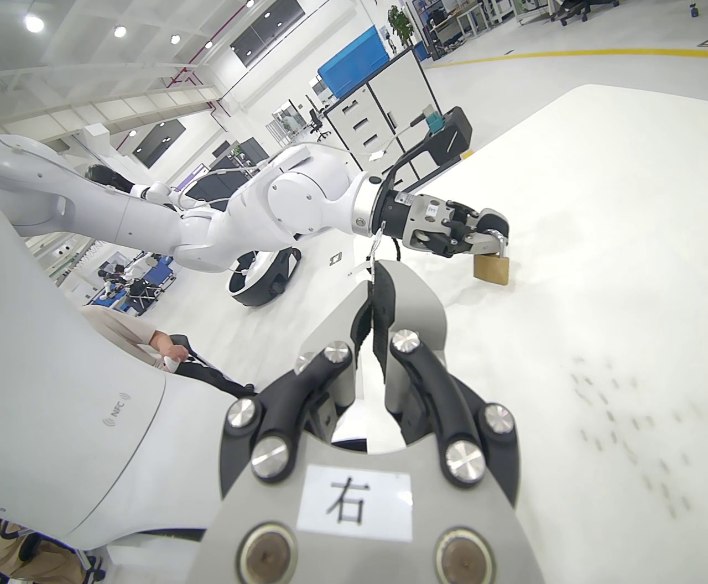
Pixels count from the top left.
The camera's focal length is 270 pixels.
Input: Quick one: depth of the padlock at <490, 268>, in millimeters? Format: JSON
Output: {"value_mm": 322}
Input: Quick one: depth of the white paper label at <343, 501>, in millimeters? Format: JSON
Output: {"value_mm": 52}
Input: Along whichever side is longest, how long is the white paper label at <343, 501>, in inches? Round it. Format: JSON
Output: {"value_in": 1}
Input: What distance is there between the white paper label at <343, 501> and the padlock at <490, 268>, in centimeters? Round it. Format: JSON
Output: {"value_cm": 32}
